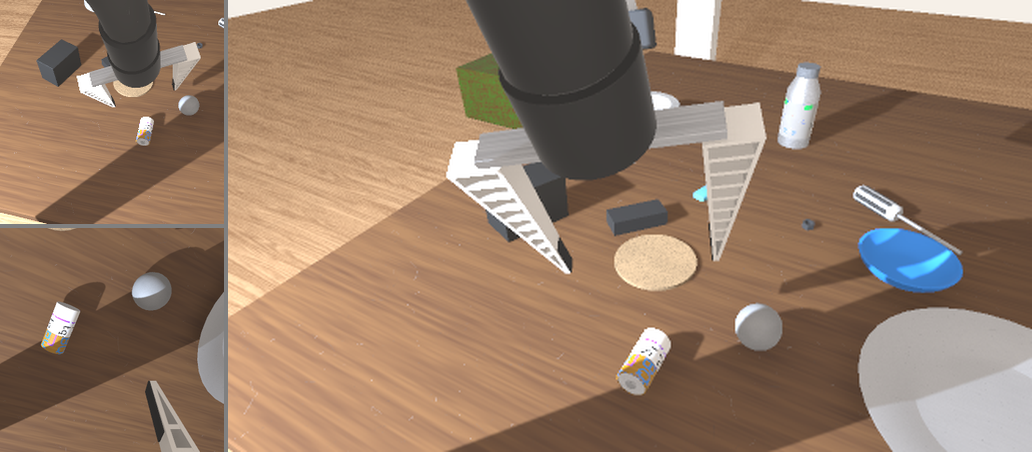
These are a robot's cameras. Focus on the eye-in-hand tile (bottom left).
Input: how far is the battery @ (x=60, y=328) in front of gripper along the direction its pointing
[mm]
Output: approximately 92 millimeters
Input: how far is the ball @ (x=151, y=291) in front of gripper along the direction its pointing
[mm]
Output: approximately 108 millimeters
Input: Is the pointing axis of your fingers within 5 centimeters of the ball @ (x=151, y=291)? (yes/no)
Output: no
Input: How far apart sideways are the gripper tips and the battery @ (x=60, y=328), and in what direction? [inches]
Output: left: 0.5 inches
